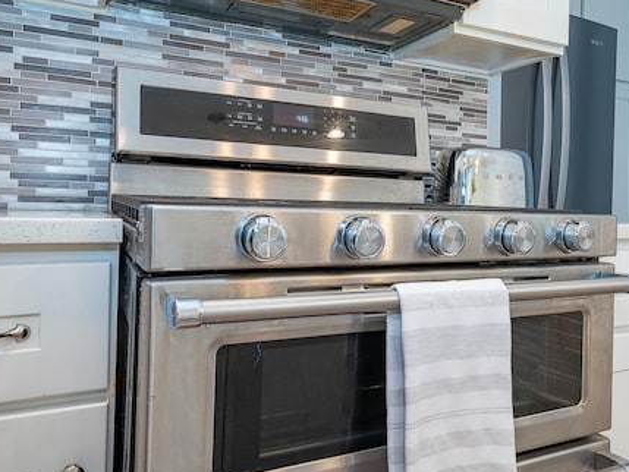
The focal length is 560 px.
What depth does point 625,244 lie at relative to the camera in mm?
1221

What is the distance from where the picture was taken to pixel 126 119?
118 cm

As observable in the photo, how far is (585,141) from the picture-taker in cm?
224

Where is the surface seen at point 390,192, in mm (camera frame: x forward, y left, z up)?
(1411, -197, 112)

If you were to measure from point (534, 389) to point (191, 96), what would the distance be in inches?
36.2

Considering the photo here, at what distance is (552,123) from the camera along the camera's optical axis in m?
2.12

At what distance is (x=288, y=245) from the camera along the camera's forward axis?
0.75 meters

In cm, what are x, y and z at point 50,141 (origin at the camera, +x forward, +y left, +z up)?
(125, 57, 21)

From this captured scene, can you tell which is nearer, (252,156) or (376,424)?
(376,424)

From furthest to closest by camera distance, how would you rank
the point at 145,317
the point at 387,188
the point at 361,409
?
the point at 387,188
the point at 361,409
the point at 145,317

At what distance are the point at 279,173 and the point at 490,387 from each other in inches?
26.9

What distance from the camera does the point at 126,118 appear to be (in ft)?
3.86

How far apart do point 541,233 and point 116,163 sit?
855 mm

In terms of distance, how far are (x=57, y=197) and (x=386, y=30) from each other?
900mm

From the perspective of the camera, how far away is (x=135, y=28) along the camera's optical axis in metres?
1.32

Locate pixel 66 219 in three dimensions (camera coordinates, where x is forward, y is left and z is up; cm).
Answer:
(78, 33, 2)

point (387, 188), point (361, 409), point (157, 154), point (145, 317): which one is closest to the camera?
point (145, 317)

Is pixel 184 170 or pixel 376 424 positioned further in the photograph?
pixel 184 170

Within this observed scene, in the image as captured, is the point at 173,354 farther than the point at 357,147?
No

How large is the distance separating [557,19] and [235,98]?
2.92 ft

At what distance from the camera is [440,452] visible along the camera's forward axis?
807 millimetres

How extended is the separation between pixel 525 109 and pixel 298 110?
3.78 feet

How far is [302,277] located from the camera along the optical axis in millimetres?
772
